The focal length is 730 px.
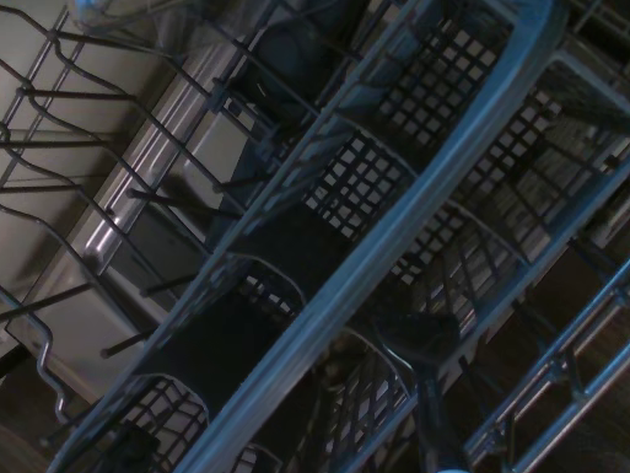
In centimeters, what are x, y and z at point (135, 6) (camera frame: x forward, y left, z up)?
(33.3, 8.1, 10.3)

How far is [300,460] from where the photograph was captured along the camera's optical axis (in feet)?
1.007

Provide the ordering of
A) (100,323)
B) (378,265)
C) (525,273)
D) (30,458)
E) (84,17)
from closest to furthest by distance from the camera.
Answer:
(378,265) → (525,273) → (84,17) → (100,323) → (30,458)

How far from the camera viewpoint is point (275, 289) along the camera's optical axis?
0.382 metres

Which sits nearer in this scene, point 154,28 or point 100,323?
point 154,28

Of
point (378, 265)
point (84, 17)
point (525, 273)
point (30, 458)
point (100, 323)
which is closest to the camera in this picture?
point (378, 265)

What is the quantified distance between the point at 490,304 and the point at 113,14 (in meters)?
0.209

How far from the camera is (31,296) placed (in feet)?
2.821

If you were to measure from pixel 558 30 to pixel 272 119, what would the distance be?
23.8 centimetres

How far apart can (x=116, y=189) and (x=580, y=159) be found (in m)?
0.631

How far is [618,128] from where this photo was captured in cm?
26.1

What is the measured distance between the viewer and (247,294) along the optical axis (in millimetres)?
383

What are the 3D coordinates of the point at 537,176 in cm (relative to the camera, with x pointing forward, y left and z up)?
(32.7, -9.8, 2.7)

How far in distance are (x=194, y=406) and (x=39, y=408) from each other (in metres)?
0.972

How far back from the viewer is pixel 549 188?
0.296m

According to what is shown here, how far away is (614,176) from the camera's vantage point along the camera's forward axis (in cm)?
23.4

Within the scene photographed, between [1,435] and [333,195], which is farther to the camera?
[1,435]

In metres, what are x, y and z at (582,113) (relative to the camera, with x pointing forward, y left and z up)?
(0.323, -0.116, 0.053)

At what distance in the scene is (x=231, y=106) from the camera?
15.79 inches

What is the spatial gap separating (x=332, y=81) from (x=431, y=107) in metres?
0.055

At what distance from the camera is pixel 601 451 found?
1.023 meters

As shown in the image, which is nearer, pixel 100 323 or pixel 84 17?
pixel 84 17

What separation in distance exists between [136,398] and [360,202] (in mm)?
145
